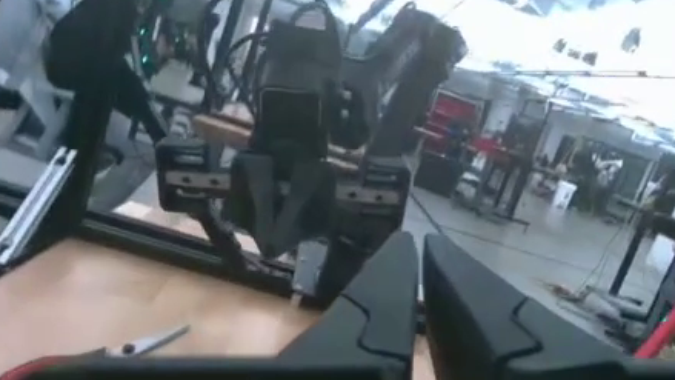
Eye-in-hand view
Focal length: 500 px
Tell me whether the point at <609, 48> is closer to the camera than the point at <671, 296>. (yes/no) no
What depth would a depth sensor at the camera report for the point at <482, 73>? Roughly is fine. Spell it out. sixteen feet
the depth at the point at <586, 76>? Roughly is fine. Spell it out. fifteen feet
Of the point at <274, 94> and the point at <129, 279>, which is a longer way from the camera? the point at <129, 279>
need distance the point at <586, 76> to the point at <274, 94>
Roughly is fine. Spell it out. sixteen feet
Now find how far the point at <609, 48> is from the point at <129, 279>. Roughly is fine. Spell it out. sixteen feet
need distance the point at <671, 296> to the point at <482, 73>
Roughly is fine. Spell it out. eight feet
